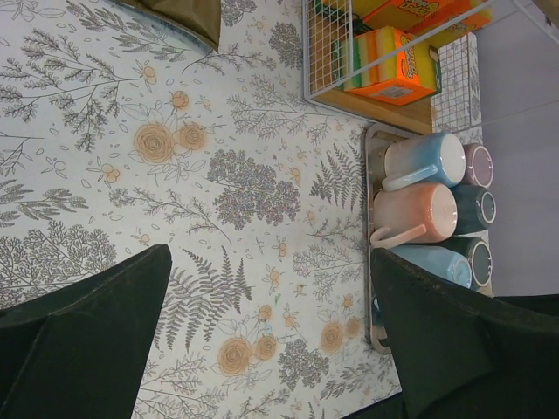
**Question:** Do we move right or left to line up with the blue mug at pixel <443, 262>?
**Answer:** Right.

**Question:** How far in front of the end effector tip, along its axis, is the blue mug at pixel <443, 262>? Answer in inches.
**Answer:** 5.9 inches.

